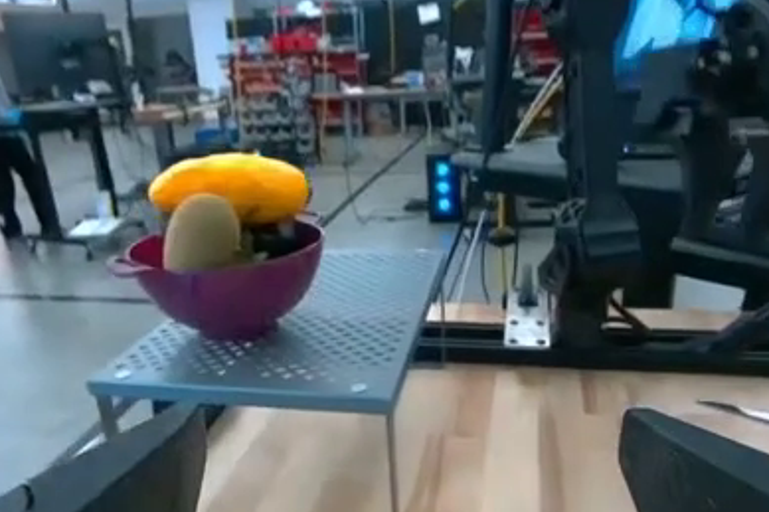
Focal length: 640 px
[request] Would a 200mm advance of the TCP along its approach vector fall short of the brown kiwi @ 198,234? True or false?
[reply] true
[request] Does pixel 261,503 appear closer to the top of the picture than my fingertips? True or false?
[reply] False.
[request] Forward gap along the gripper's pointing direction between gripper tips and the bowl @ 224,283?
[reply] To be level with the bowl @ 224,283, the gripper must still advance 307mm.
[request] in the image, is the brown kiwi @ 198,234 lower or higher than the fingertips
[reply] The brown kiwi @ 198,234 is higher in the image.
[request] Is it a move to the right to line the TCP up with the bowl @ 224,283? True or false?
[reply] false
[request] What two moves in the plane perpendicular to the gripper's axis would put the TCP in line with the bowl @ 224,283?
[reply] To line the gripper up with the bowl @ 224,283 in its own frame, it should move 99mm to the left and 66mm down.
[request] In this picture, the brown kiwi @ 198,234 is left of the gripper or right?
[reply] To line up with the brown kiwi @ 198,234, the gripper must shift left.
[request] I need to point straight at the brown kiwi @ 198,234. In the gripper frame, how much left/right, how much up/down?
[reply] The alignment correction needed for the brown kiwi @ 198,234 in the gripper's frame is 124mm to the left and 42mm down.
